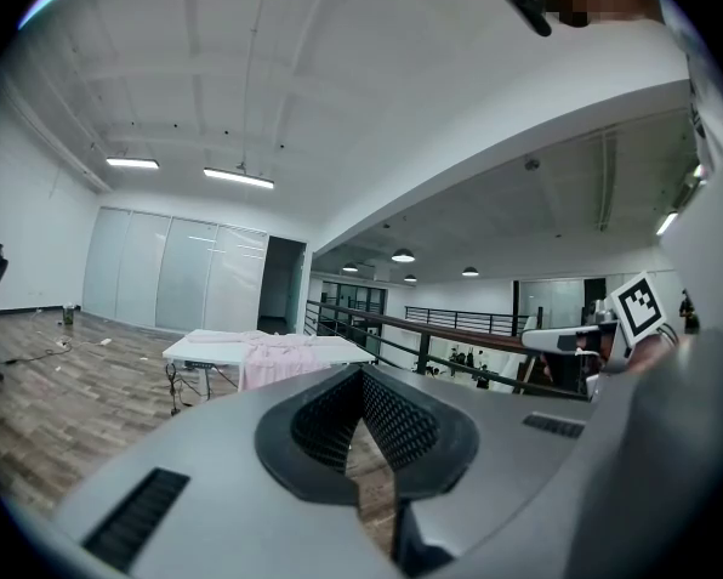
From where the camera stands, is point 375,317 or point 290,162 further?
point 290,162

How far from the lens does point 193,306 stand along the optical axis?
2.822 metres

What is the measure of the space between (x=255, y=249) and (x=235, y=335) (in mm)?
2943

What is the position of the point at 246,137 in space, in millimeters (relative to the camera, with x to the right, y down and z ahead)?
(-2016, -2651, 2252)

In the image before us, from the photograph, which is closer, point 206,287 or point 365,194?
point 365,194

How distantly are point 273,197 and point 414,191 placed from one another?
3.410 meters

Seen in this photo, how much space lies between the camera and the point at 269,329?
4.656m

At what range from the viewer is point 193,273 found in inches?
110.84

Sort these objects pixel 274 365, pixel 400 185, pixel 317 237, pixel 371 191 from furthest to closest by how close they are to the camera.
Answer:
pixel 317 237 → pixel 371 191 → pixel 400 185 → pixel 274 365

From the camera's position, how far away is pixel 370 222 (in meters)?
2.283

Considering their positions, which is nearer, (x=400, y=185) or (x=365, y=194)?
(x=400, y=185)

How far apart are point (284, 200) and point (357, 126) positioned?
230.3cm

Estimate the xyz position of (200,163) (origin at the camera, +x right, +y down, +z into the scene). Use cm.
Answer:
(-347.5, -268.2, 258.5)

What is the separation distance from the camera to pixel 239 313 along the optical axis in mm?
3317

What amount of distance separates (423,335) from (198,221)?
4.410 meters

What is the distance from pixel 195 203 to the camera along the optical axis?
2.715 m

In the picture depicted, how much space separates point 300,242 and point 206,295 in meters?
2.308

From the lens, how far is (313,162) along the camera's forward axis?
9.854 feet

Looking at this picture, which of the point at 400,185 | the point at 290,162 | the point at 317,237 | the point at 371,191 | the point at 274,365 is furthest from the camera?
the point at 317,237

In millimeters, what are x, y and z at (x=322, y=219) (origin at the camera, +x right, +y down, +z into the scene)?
(-920, -1645, 4007)

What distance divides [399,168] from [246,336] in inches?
81.82

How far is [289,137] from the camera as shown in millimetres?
2399

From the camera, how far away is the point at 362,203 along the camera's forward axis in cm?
229.8
